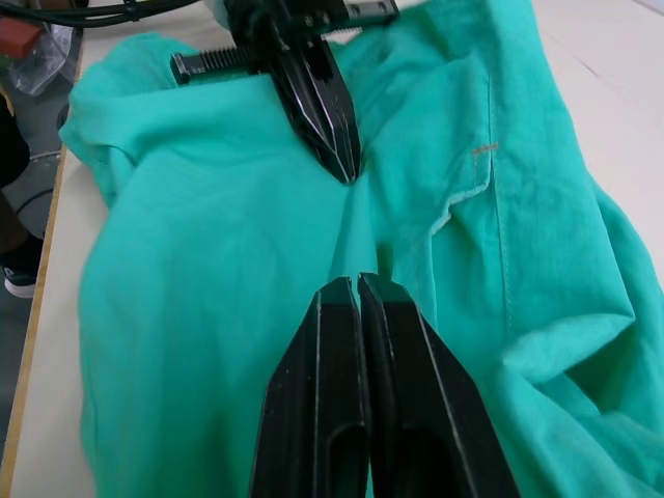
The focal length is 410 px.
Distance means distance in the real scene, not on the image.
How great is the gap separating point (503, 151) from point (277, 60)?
112 millimetres

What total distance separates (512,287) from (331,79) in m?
0.129

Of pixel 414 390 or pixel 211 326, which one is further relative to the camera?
pixel 211 326

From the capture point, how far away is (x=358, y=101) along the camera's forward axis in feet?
0.683

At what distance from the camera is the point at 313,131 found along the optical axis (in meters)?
0.189

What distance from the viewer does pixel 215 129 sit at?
0.180m

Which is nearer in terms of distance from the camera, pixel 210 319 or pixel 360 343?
pixel 360 343

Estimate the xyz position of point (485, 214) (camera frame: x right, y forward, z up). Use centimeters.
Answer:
(5.4, 14.4, 1.2)

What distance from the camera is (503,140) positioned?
0.519 feet

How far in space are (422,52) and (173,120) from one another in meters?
0.120

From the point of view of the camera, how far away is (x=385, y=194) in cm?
16.5

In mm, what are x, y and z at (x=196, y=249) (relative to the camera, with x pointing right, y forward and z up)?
(-47, 144, 0)

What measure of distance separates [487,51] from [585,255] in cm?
10.1

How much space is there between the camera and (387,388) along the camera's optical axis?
0.063m

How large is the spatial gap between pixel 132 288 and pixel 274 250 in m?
0.051

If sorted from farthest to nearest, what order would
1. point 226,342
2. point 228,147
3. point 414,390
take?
point 228,147, point 226,342, point 414,390

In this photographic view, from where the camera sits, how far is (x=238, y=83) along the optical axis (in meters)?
0.192

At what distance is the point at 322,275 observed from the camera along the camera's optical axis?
14.9cm

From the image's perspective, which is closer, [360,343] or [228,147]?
[360,343]

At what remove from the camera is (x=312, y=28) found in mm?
188

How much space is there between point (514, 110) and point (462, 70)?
0.106ft

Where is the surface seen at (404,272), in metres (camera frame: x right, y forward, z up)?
(0.025, 0.138, -0.008)

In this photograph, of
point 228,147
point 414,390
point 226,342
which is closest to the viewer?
point 414,390
